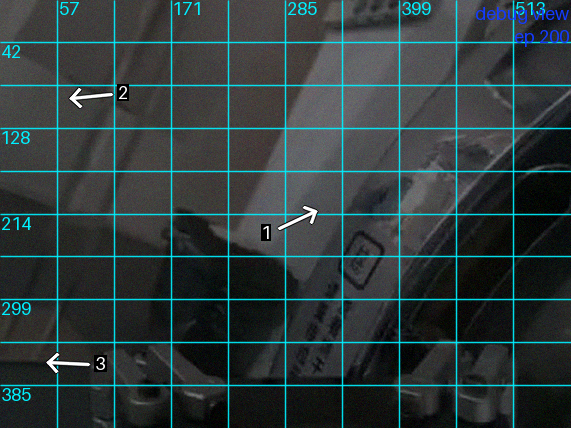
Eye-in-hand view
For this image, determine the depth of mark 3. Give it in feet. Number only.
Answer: 4.0
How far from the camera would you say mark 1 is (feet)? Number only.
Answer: 5.8
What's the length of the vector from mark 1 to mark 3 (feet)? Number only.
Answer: 3.2
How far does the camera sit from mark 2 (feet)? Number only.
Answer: 9.0
